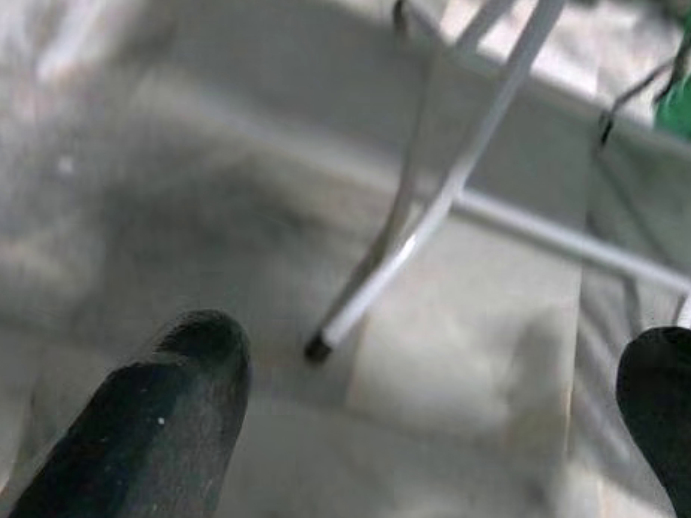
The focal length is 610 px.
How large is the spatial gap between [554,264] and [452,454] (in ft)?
1.066

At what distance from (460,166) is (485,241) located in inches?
8.19

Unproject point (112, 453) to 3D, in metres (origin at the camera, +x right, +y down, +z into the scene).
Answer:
(-0.023, 0.020, 0.061)

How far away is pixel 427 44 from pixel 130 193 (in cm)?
51.7

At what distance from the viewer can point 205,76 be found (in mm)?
887

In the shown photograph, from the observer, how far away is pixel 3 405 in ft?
2.149

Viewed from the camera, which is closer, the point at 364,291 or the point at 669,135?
the point at 364,291

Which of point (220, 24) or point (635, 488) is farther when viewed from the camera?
point (220, 24)

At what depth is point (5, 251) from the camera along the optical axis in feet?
2.381

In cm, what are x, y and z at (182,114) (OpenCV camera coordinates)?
(-22.0, -19.6, 86.1)

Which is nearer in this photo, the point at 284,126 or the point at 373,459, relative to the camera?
the point at 373,459

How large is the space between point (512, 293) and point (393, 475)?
1.008ft

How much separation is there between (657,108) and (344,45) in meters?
0.576

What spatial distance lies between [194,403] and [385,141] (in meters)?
0.849

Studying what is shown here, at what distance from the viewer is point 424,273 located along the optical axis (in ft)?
2.701

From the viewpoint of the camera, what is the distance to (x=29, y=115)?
80.3 centimetres

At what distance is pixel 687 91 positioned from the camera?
991 millimetres

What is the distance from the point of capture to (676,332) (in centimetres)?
9.0

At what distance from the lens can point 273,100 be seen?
89.3 centimetres

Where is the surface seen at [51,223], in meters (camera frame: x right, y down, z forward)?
(-0.348, -0.041, 0.754)

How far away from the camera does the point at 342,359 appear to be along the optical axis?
752mm
